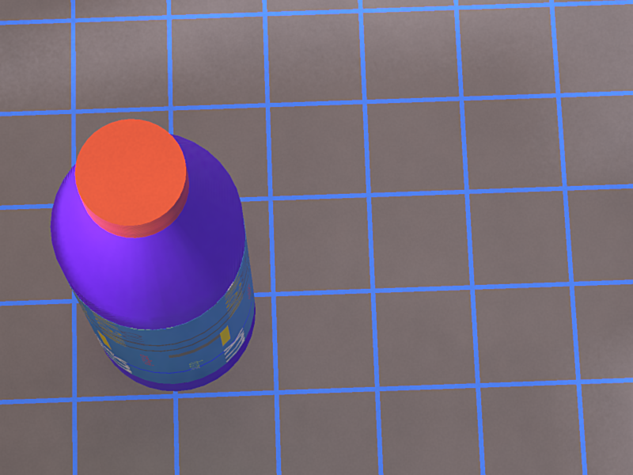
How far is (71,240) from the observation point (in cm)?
56.1

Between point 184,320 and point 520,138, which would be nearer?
point 184,320

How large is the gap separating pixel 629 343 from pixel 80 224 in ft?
0.75

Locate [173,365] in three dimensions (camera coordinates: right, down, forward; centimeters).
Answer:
(-4.7, 4.2, 64.1)

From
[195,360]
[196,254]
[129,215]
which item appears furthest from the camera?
[195,360]

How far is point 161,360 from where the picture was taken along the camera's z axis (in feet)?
2.07

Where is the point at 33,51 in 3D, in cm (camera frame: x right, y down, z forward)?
(-10.4, -6.8, 71.8)

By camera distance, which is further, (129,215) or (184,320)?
(184,320)

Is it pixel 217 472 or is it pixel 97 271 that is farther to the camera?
pixel 217 472

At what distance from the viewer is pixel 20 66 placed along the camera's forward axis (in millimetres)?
717

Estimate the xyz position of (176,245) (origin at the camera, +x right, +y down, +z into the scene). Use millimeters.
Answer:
(-40, 2, 549)

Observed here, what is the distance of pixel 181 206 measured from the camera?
533mm

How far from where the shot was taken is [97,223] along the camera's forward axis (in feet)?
1.75

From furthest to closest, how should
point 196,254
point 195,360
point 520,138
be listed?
point 520,138 > point 195,360 > point 196,254

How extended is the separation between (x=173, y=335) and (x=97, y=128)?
0.454 ft

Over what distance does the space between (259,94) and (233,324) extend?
0.11 meters

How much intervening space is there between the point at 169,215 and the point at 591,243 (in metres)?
0.22

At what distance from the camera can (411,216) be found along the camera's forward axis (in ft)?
2.30

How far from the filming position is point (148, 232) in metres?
0.53

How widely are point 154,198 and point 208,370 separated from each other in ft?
0.50

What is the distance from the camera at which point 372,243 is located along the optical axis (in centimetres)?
70.0

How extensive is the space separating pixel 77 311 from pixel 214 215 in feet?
0.49

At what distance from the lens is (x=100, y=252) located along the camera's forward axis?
21.70 inches
